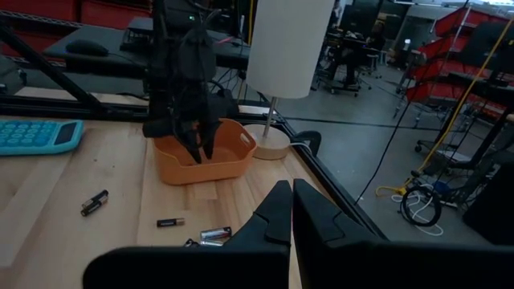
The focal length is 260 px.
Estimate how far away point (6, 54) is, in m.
2.08
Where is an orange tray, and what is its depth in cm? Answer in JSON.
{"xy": [181, 172], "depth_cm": 49.4}
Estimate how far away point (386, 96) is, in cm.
512.4
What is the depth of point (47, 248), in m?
0.34
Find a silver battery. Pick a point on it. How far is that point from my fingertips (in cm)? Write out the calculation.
Where the fingertips would meet: pixel (284, 190), depth ≈ 10.9 cm
Silver battery: pixel (220, 233), depth ≈ 41.7 cm
Ahead = object depth - fingertip depth = 41.7 - 10.9 = 30.8 cm
Right of the fingertips ≈ -7.3 cm
Down from the fingertips ≈ 12.2 cm
Distance = sqrt(ahead^2 + right^2 + down^2) = sqrt(30.8^2 + (-7.3)^2 + 12.2^2) = 33.9 cm
